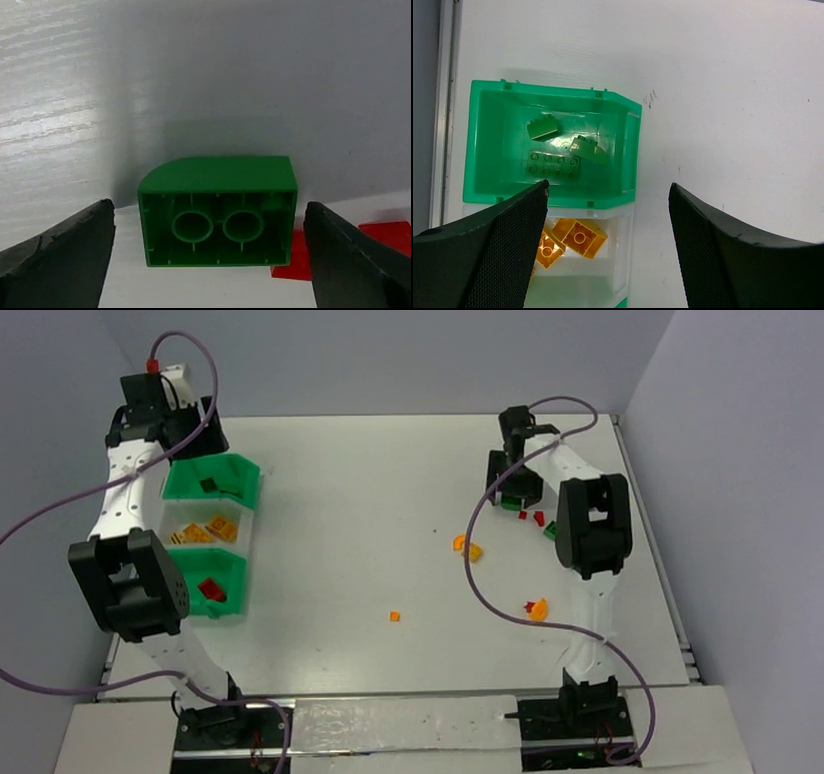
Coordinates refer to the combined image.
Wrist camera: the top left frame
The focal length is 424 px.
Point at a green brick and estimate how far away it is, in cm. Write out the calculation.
Location: (215, 213)
Edges: (140, 211), (295, 211)
Span in pixels = 295 - 140 = 155 px
Physical span ≈ 4.6 cm
Depth = focal length * physical span / span in pixels = 424 * 4.6 / 155 = 12.6 cm
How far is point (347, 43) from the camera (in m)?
0.12
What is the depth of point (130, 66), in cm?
12.7
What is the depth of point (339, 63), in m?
0.13
